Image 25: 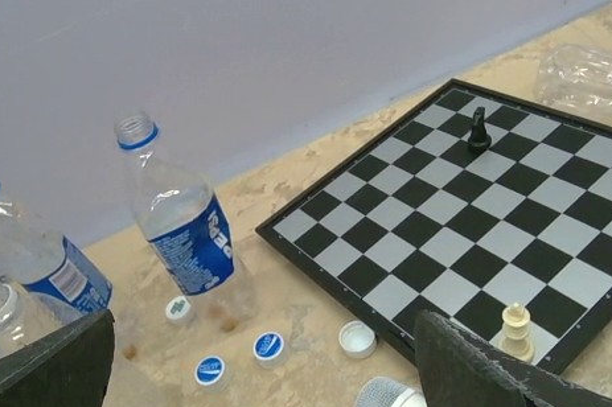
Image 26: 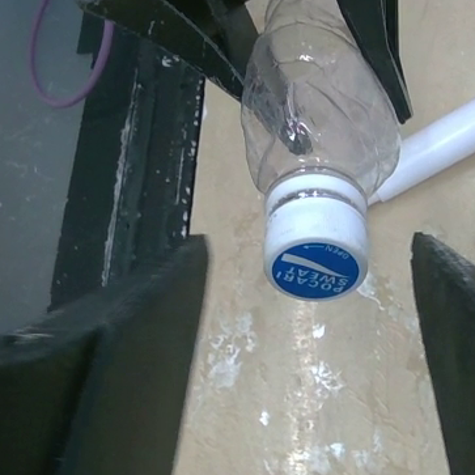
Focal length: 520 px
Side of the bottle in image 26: right.
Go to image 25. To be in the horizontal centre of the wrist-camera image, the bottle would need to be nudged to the right.
